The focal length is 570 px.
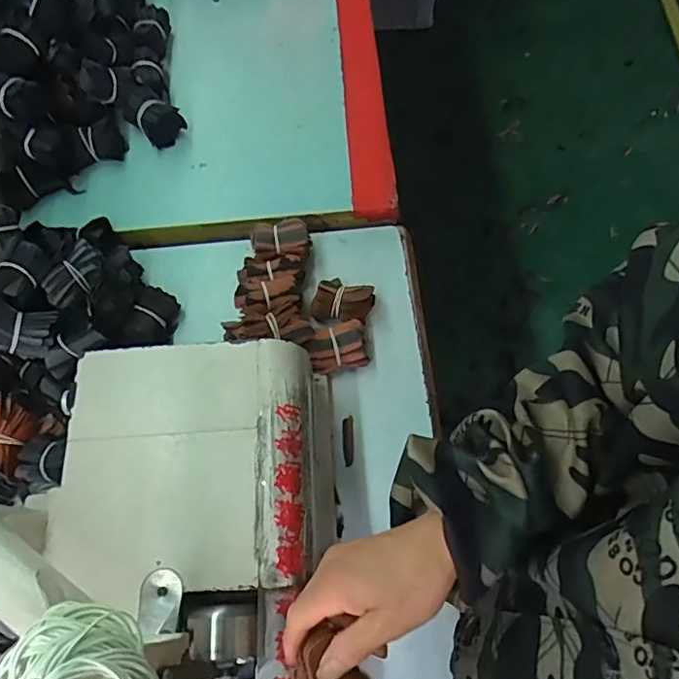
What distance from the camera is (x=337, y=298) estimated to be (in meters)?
0.680

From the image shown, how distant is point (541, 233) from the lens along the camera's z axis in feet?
5.370

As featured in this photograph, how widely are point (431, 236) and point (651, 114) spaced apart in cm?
83.4

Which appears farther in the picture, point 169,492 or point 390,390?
point 390,390

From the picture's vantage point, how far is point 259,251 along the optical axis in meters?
0.704

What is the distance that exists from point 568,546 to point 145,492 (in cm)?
33.6

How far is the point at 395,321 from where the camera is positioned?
69.8cm

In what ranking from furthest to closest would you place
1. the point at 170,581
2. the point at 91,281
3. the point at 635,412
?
1. the point at 91,281
2. the point at 170,581
3. the point at 635,412

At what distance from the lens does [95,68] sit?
0.766 m

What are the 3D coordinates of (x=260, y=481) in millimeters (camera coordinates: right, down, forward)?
(-68, 122, 479)

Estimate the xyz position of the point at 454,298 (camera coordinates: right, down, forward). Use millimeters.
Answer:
(308, -109, 1546)

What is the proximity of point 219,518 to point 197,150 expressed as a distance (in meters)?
0.562

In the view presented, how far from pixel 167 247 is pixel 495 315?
3.225 feet

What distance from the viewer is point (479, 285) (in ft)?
5.114

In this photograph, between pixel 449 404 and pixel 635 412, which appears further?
pixel 449 404

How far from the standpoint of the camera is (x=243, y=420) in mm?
502

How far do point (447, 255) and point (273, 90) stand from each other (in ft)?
2.855

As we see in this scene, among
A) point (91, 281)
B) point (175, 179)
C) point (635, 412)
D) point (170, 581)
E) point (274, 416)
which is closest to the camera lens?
point (635, 412)

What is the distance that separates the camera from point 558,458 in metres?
0.375

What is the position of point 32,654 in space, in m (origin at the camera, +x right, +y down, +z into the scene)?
(-0.147, 0.151, 0.261)

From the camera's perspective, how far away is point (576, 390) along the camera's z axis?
383mm

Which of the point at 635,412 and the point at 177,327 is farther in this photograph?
the point at 177,327

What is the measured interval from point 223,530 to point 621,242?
4.651ft
